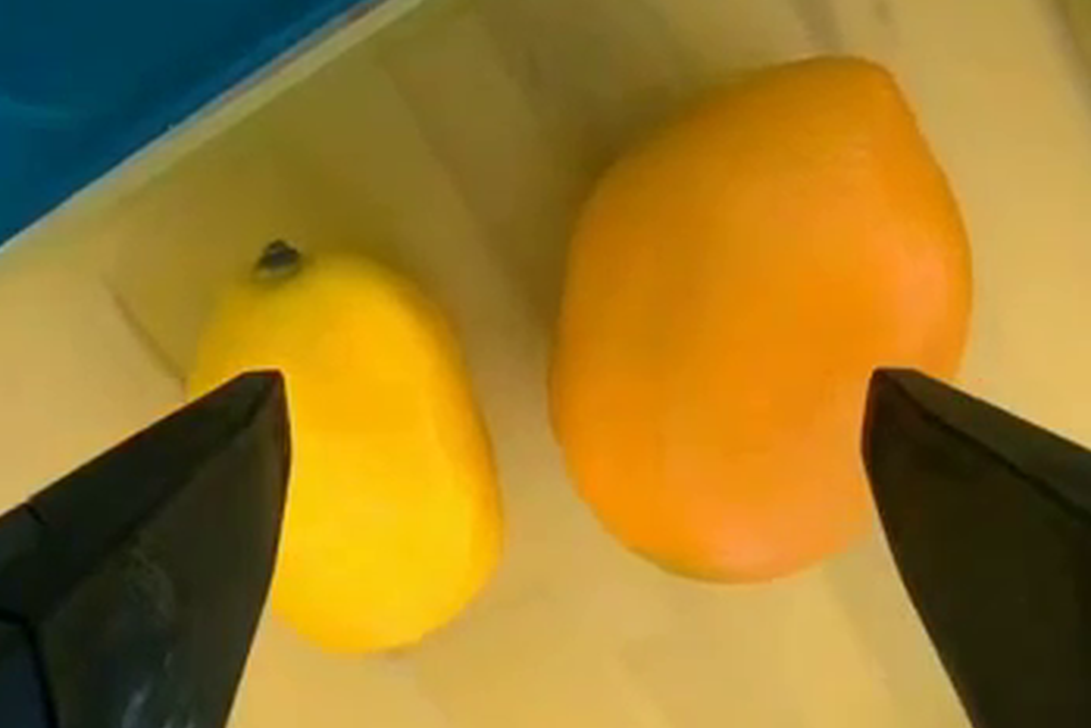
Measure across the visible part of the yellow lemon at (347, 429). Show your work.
Real size ≈ 6.5 cm
Edges: (273, 242), (429, 633)
Size in pixels = sqrt((429 - 273)^2 + (633 - 242)^2) = 421 px
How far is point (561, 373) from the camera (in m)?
0.135
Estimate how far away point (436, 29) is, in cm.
17.0
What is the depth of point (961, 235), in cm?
13.4
